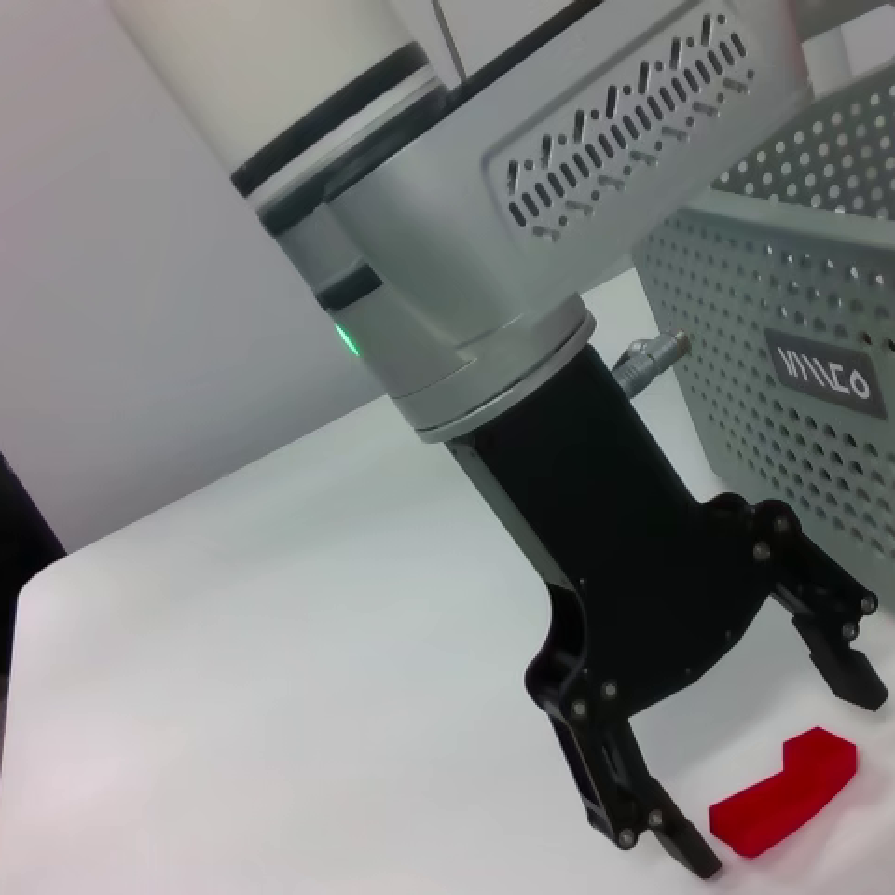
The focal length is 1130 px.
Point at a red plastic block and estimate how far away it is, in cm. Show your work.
Pixel: (752, 821)
Opposite edges: (726, 843), (844, 741)
Size in pixels = √((844 − 726)² + (843 − 741)²) = 156 px
Real size ≈ 4.9 cm
Distance = focal length × real size ÷ size in pixels = 1130 × 4.9 ÷ 156 = 35.5 cm
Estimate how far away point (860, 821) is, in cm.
32.8
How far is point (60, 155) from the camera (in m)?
0.721
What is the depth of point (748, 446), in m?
0.437
